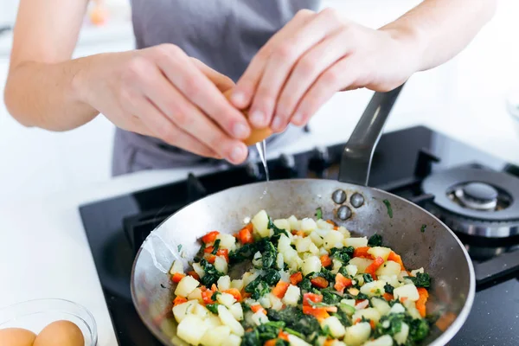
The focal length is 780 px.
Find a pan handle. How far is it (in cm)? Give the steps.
Pixel: (366, 138)
Endpoints: (347, 182), (401, 85)
Apparent span = √((401 − 347)² + (182 − 85)²) = 111 px
Physical span ≈ 10.6 cm
Distance = focal length × physical span ÷ apparent span = 780 × 10.6 ÷ 111 = 74.5 cm
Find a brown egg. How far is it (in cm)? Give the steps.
Pixel: (254, 131)
Endpoints: (227, 91), (261, 140)
Apparent span = √((261 − 227)² + (140 − 91)²) = 60 px
Physical span ≈ 4.6 cm
Distance = focal length × physical span ÷ apparent span = 780 × 4.6 ÷ 60 = 59.8 cm
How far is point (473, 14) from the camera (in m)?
0.776
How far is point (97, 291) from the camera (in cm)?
70.3
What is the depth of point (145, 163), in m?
0.965
